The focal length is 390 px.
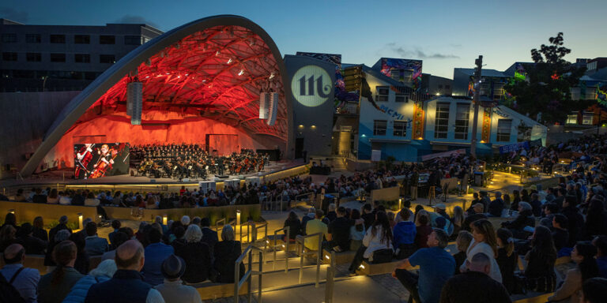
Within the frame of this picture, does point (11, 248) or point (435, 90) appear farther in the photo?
point (435, 90)

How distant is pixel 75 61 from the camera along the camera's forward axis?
148ft

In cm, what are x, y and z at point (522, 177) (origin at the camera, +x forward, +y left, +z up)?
(2192, -1246, -146)

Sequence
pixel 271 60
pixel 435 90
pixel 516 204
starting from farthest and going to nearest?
pixel 435 90
pixel 271 60
pixel 516 204

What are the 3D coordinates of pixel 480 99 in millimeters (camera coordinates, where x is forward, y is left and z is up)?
(26297, -12037, 3528)

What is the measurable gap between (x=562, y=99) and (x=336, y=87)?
23.8 m

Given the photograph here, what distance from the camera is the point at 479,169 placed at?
22.2 m

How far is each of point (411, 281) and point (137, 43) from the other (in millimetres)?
48553

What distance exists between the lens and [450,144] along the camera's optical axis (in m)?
36.9

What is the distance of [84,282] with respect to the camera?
305 cm

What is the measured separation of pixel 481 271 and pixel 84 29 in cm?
5197

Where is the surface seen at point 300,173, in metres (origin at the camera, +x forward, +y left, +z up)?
(32.56, 0.23, -1.90)

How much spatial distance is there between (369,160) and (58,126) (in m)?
25.0

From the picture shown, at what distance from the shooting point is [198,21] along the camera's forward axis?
21141 millimetres

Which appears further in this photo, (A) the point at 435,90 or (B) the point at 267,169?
(A) the point at 435,90

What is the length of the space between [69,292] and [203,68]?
29.6 m

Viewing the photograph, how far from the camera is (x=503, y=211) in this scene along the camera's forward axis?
10484 mm

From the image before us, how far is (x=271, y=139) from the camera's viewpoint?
132 ft

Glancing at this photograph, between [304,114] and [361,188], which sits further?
[304,114]

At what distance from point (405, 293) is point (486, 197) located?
7.86m

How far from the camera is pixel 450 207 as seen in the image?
15641mm

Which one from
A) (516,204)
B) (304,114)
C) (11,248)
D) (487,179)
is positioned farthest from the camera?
(304,114)

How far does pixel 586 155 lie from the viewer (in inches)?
884
